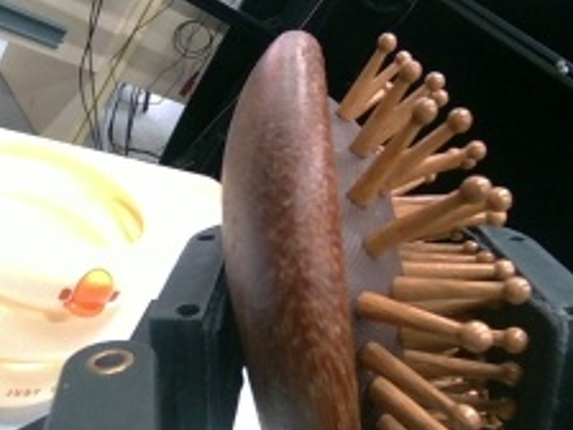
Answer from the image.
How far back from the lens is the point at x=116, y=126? About 203.3 cm from the camera.
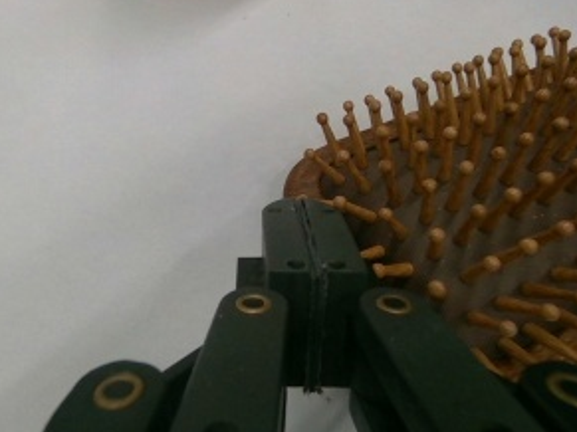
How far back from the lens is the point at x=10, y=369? About 11.2 cm from the camera.
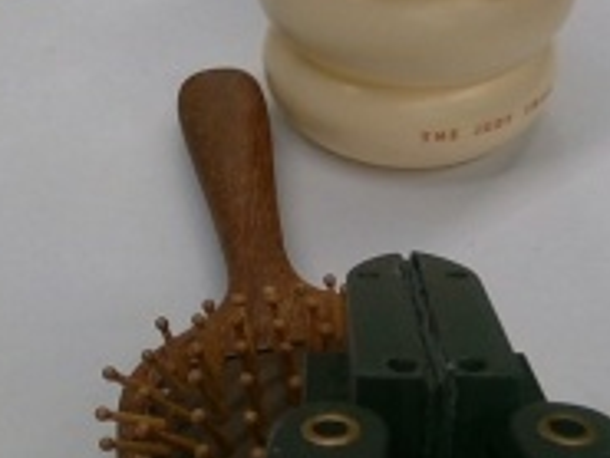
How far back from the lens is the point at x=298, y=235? About 22.7 cm from the camera.
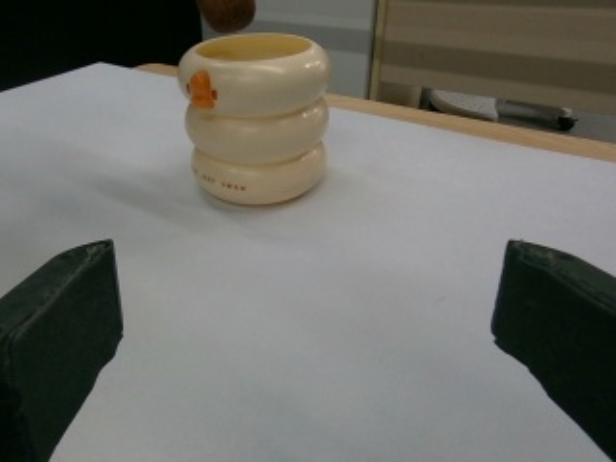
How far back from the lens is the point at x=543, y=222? About 28.7 cm from the camera.
